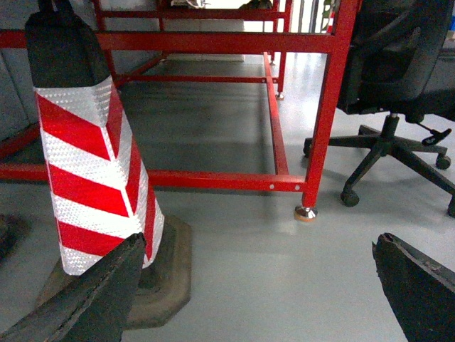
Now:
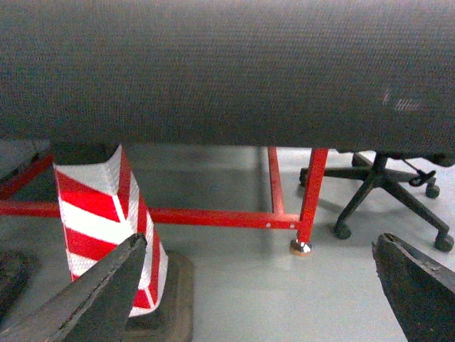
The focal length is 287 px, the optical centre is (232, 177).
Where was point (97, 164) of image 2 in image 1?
[82, 88]
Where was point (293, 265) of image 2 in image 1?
[297, 230]
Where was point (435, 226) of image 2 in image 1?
[448, 191]
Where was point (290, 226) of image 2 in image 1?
[295, 188]
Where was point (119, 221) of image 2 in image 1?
[108, 159]
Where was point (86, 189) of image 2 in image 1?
[70, 119]
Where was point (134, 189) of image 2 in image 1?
[126, 132]
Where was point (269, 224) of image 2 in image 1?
[272, 186]
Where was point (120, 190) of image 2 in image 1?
[109, 123]
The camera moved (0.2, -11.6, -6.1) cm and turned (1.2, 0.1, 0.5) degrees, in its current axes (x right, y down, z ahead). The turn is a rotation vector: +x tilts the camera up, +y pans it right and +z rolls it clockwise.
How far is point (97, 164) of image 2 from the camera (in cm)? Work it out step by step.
In image 1: (82, 88)
Lens distortion: small
Corrected for the turn = (82, 88) rotated by (-1.2, -0.1, -0.5) degrees = (82, 96)
Disparity in y = 96 - 164 = -68 px
Pixels from centre = 96 - 177 = -81 px
Depth = (focal length * move down - pixels from centre * move ahead) / disparity = (287 * (-11.6) - (-81) * (-6.1)) / (-68) = (-3329.2 - 494.1) / (-68) = -3823.3 / (-68) = 56.2 cm
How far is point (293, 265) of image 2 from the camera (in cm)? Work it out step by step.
In image 1: (297, 230)
Lens distortion: small
Corrected for the turn = (297, 230) rotated by (-1.2, -0.1, -0.5) degrees = (297, 236)
Disparity in y = 236 - 265 = -29 px
Pixels from centre = 236 - 177 = 59 px
Depth = (focal length * move down - pixels from centre * move ahead) / disparity = (287 * (-11.6) - 59 * (-6.1)) / (-29) = (-3329.2 - (-359.9)) / (-29) = -2969.3 / (-29) = 102.4 cm
